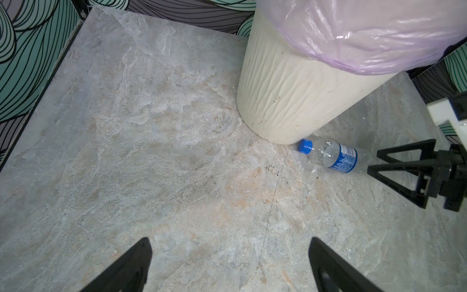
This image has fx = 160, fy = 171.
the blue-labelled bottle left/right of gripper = right
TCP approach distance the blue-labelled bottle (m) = 0.240
